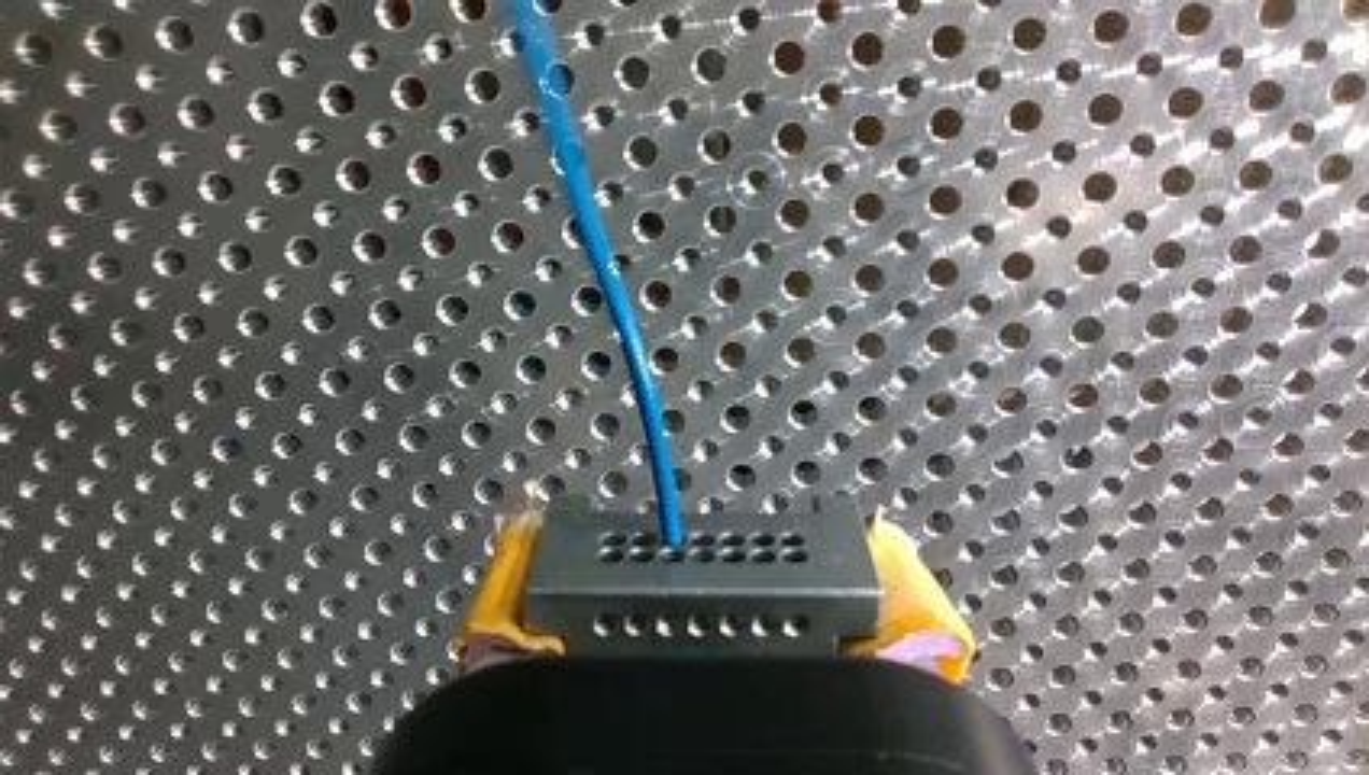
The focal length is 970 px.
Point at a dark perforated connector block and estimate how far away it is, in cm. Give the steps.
Location: (766, 589)
Endpoints: (531, 576), (876, 576)
Span in the image = 876 − 531 = 345 px
Actual span ≈ 4.0 cm
Depth = focal length × actual span ÷ span in the image = 970 × 4.0 ÷ 345 = 11.2 cm
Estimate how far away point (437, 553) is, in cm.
32.0
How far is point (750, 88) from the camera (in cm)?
25.4
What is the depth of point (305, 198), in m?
0.273
